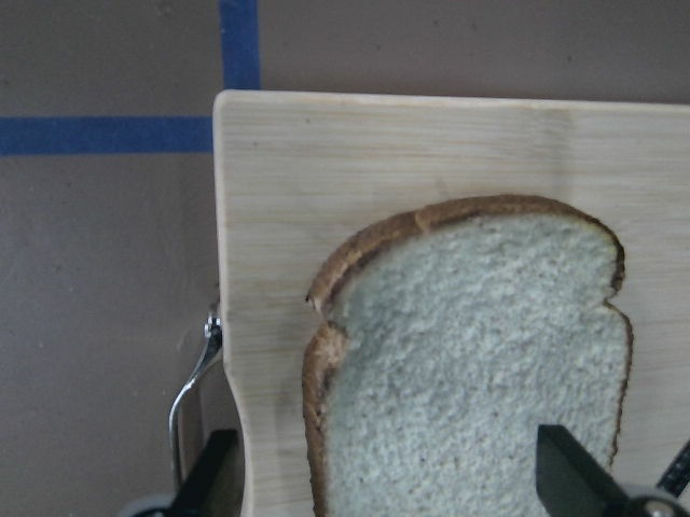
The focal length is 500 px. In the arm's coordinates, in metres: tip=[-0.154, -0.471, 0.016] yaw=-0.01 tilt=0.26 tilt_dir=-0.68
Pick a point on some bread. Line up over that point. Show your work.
Bread: pixel (472, 331)
Going straight down, the gripper lands at: (384, 438)
Offset right in the image ≈ 0.025 m
Offset up in the image ≈ 0.038 m
Image right, in the arm's axes = (cos(yaw), sin(yaw)) = (cos(-0.01), sin(-0.01)) = (1.000, -0.010)
Image up, in the arm's axes = (-sin(yaw), cos(yaw)) = (0.010, 1.000)
Move = offset right × image right + offset up × image up = 0.025 × (1.000, -0.010) + 0.038 × (0.010, 1.000) = (0.025, 0.038) m
New position = tip + move = (-0.154, -0.471) + (0.025, 0.038) = (-0.129, -0.433) m
Length of the move = √(0.025² + 0.038²) = 0.045 m
Already lined up (within 0.02 m)? 0.045 ≥ 0.02, so no
